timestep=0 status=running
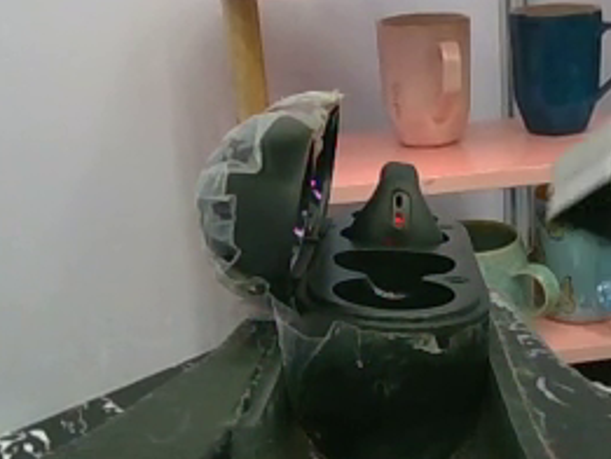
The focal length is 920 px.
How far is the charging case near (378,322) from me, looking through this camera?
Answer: about 11.5 cm
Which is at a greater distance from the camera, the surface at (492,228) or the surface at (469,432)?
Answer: the surface at (492,228)
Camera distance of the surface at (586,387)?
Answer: about 9.7 cm
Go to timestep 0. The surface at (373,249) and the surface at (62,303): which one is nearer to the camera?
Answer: the surface at (373,249)
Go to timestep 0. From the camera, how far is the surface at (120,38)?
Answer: about 78.6 cm
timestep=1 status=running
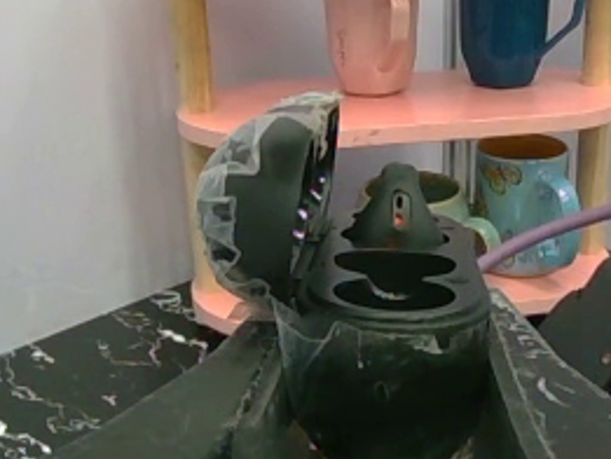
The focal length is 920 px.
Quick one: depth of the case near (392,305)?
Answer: about 11.3 cm
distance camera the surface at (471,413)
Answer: about 10.7 cm
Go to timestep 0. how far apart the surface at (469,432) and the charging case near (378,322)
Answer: about 2.8 cm
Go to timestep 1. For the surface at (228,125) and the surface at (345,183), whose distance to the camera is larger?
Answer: the surface at (345,183)
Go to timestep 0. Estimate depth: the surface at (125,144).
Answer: about 81.3 cm
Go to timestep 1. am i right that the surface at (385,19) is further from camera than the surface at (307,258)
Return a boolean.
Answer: true
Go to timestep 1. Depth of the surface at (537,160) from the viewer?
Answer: about 77.6 cm
